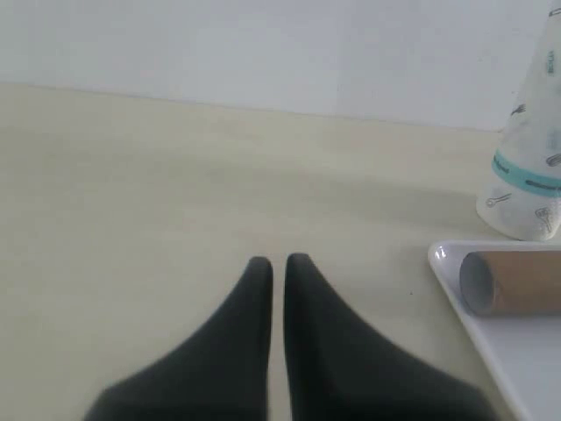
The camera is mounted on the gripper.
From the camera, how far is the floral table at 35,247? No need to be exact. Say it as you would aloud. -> Not in the image.
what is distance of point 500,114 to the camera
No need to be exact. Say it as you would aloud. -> Twenty-six inches.
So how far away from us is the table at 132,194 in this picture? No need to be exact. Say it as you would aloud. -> Eighteen inches.
